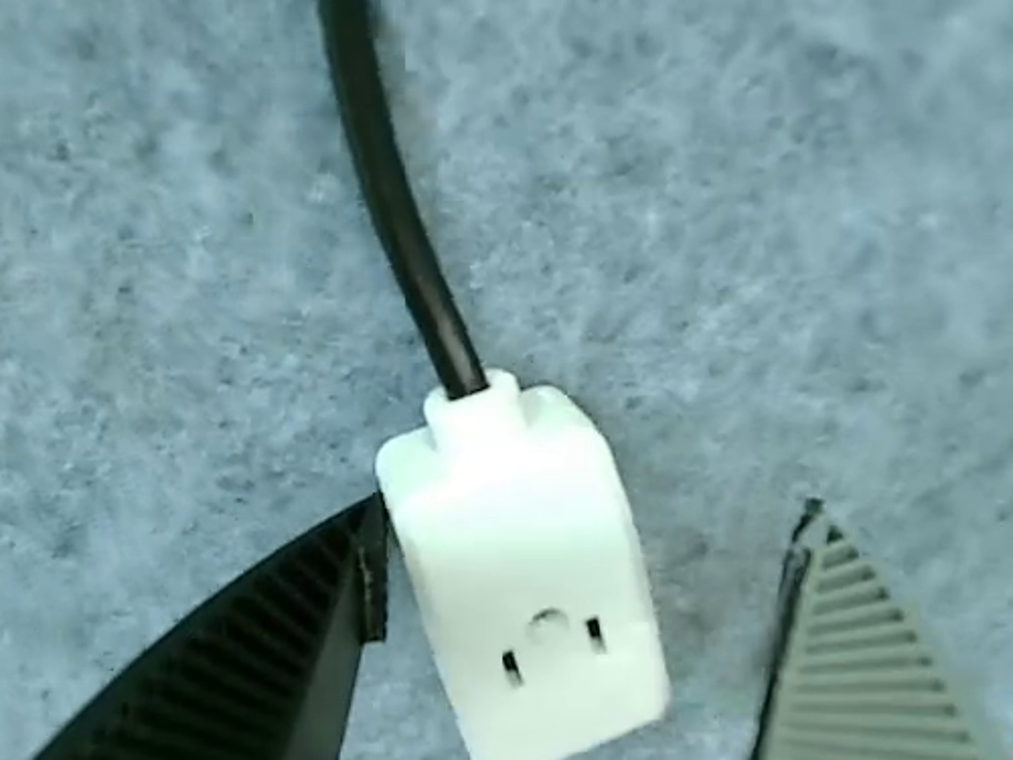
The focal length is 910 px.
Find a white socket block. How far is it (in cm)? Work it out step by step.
Position in the image: (503, 495)
Opposite edges: (418, 601), (637, 533)
Size in the image = sqrt((637 - 418)**2 + (601 - 533)**2) = 229 px
True size ~ 2.7 cm
Depth = focal length * true size / size in the image = 910 * 2.7 / 229 = 10.7 cm
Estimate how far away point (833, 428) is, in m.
0.13
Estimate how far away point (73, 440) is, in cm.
11.8
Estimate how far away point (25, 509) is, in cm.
12.4
